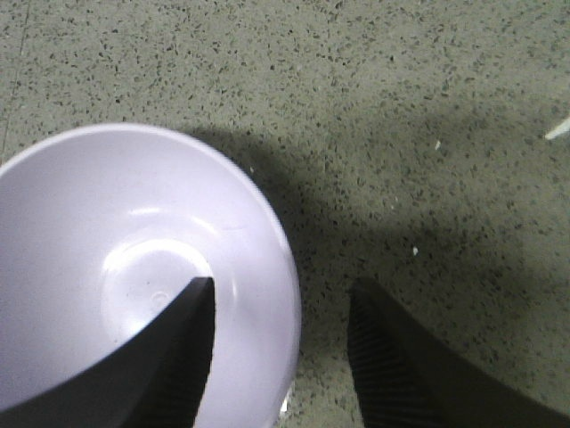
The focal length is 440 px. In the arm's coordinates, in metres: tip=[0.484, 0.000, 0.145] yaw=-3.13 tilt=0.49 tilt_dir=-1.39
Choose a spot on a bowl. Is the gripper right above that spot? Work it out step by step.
Bowl: at (119, 211)
Going straight down, the gripper lands at: (291, 298)
Error right in the picture: about -0.080 m
Error up in the picture: about 0.032 m
Picture right, in the arm's axes = (cos(yaw), sin(yaw)) = (cos(-3.13), sin(-3.13)) = (-1.000, -0.012)
Picture up, in the arm's axes = (-sin(yaw), cos(yaw)) = (0.012, -1.000)
Move = error right * picture right + error up * picture up = -0.080 * (-1.000, -0.012) + 0.032 * (0.012, -1.000) = (0.080, -0.031) m
Target = tip + move = (0.484, 0.000) + (0.080, -0.031) = (0.564, -0.031) m
Length of the move = sqrt(0.080^2 + (-0.031)^2) = 0.086 m
Lined up (within 0.02 m)? 0.086 >= 0.02, so no
